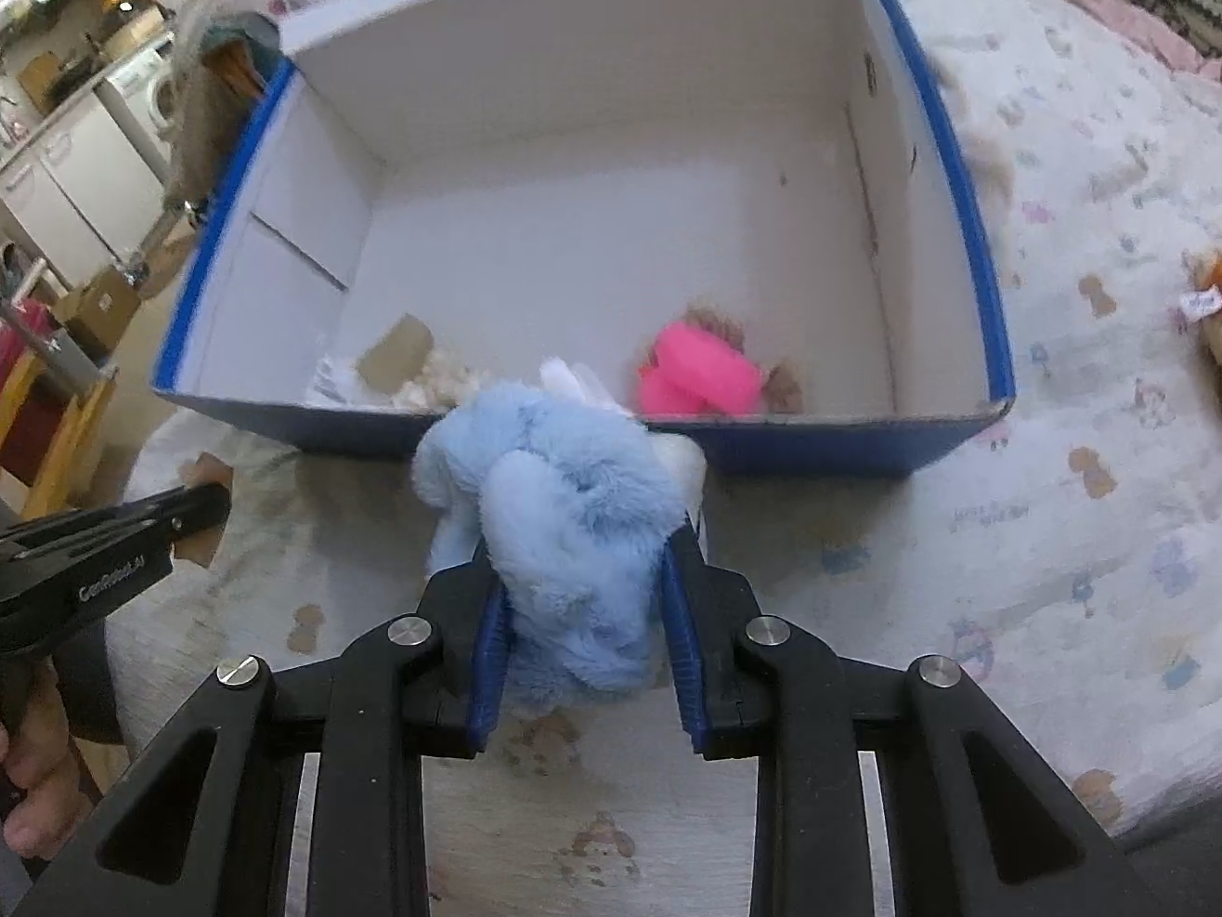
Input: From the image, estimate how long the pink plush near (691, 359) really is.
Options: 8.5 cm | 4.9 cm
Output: 4.9 cm
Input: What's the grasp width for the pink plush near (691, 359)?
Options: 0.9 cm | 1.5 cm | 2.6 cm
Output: 2.6 cm
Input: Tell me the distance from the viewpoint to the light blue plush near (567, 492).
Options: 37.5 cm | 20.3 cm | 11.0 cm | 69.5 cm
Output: 11.0 cm
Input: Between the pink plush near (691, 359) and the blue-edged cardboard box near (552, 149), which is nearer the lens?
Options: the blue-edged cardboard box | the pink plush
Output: the pink plush
